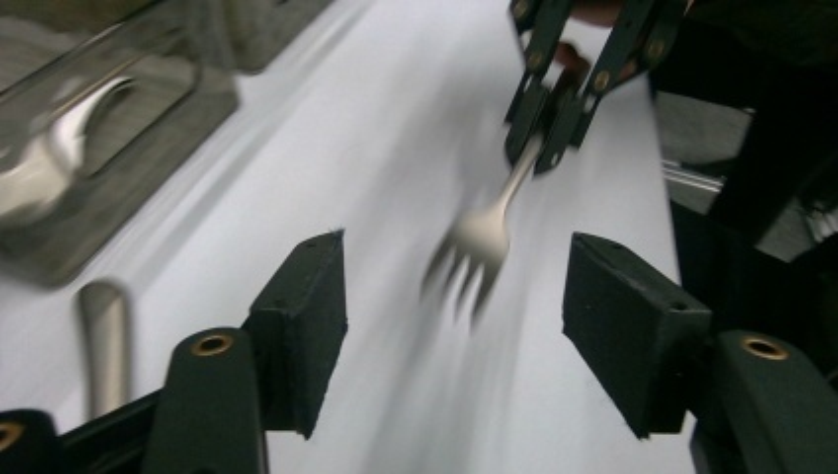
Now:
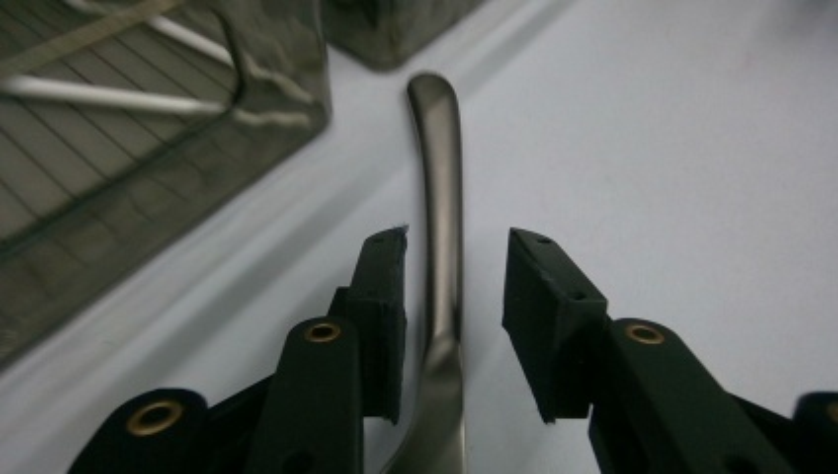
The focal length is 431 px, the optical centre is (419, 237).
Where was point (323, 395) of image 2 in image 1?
on the gripper
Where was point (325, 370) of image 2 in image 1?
on the gripper
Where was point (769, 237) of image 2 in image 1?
[421, 338]
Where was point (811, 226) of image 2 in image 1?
[454, 314]
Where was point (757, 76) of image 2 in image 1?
[415, 184]
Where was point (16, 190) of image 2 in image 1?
out of view
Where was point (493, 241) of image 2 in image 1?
hidden
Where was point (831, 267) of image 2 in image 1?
[467, 348]
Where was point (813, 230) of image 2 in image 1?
[455, 318]
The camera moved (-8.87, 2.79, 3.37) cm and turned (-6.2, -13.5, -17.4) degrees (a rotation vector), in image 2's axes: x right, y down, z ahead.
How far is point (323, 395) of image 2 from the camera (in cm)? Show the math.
In image 1: it moves with the camera, so can't triangulate
Estimated depth: about 5.6 cm
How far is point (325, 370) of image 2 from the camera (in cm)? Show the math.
In image 1: it moves with the camera, so can't triangulate
Estimated depth: about 6.1 cm
